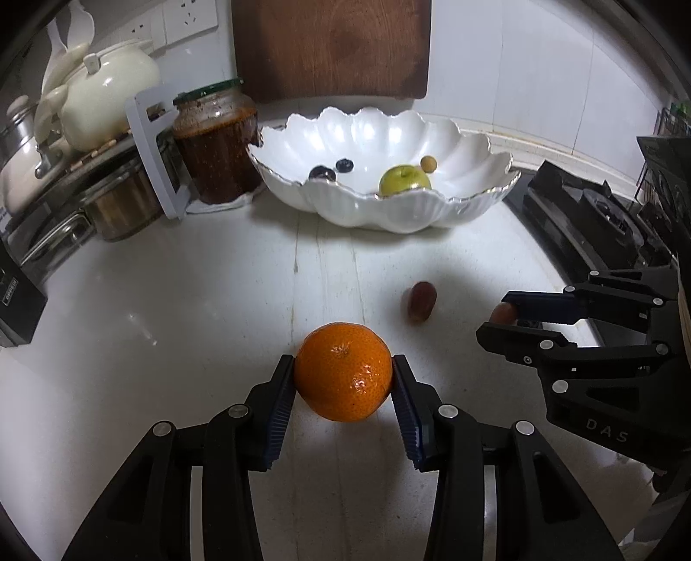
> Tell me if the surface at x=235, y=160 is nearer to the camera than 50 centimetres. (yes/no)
Yes.
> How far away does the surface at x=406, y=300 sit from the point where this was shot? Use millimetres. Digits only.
191
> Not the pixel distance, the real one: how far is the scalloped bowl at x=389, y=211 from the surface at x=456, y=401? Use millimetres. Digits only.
132
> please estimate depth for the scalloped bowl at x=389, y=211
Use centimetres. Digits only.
18.0
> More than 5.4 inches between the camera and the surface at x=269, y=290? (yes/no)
Yes.
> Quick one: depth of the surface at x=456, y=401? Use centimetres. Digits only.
13.9
